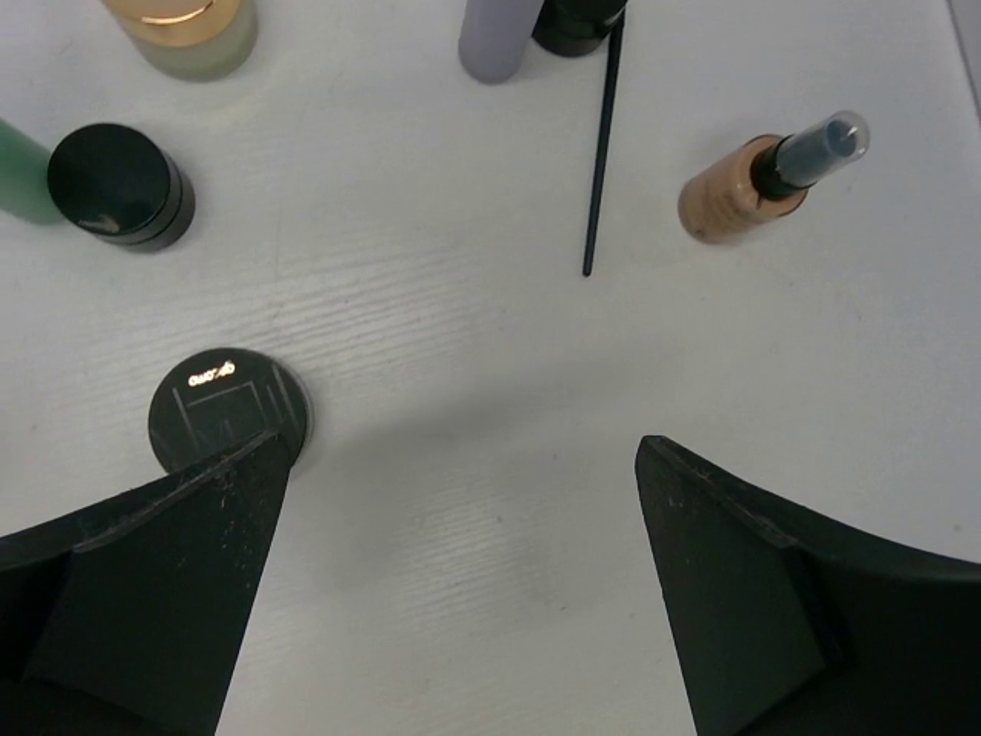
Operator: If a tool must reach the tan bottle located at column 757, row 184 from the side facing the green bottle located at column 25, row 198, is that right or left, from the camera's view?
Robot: left
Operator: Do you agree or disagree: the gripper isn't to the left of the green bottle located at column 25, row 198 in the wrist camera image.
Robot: agree
